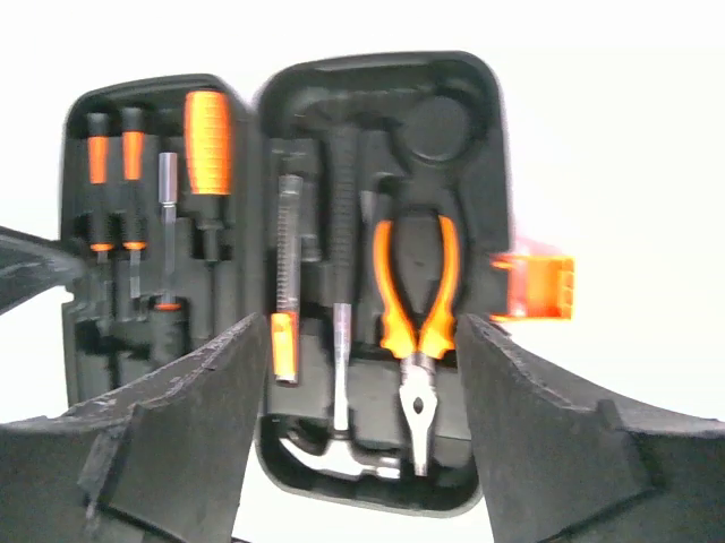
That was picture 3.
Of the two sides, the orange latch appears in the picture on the right.
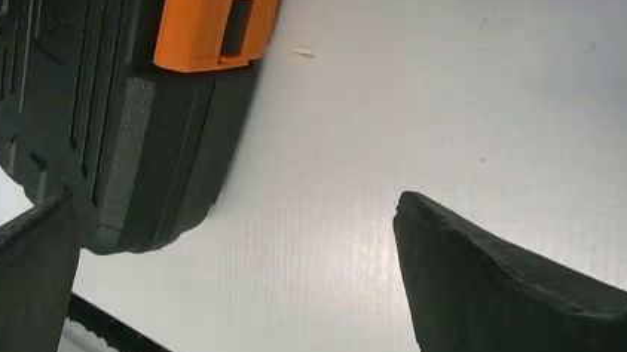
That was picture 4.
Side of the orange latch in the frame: left.
